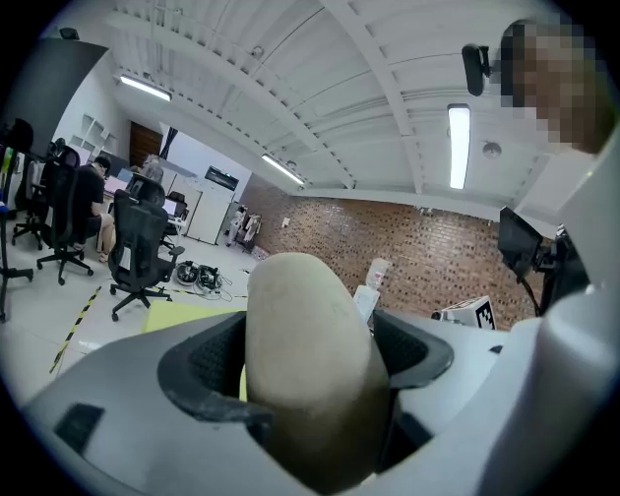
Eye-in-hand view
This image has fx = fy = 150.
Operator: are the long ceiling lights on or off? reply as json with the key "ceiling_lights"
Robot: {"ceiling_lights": "on"}
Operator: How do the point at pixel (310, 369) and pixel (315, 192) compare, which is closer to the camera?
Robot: The point at pixel (310, 369), it seems.
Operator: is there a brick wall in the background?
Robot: yes, there is
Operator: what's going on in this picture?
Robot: a gripper is holding a smooth, rounded beige object up close, in a bright office-like room with black office chairs and someone sitting off to the left.
